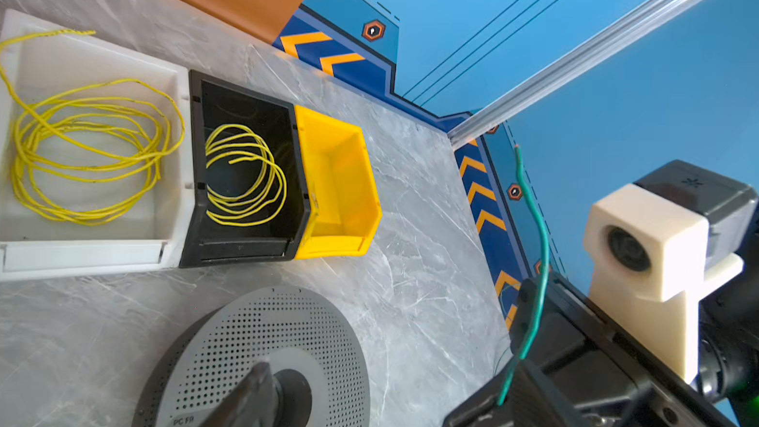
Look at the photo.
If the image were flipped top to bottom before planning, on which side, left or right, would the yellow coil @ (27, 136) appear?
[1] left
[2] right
1
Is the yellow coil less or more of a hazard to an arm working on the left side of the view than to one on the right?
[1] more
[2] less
1
